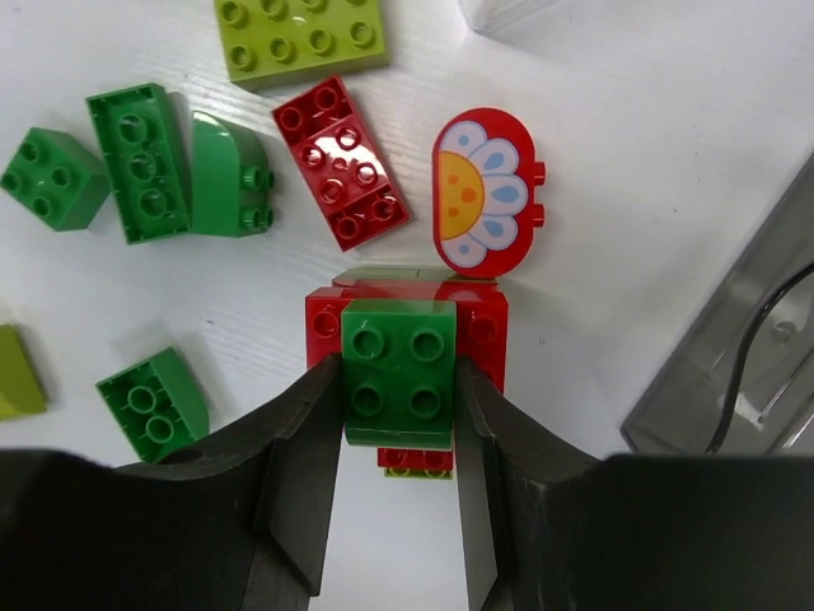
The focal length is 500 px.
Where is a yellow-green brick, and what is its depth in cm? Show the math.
Position in the image: (277, 41)
Endpoints: (223, 45), (386, 45)
Size in the image = 386 - 223 = 163 px
Actual size ≈ 6.5 cm
Distance = focal length * actual size / size in the image = 500 * 6.5 / 163 = 19.9 cm
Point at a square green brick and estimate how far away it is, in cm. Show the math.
Position in the image: (397, 343)
Endpoints: (395, 447), (399, 301)
Size in the image = sqrt((399 - 395)^2 + (447 - 301)^2) = 146 px
Actual size ≈ 4.1 cm
Distance = focal length * actual size / size in the image = 500 * 4.1 / 146 = 14.0 cm
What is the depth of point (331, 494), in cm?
12.4
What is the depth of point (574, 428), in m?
0.237
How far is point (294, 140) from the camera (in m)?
0.202
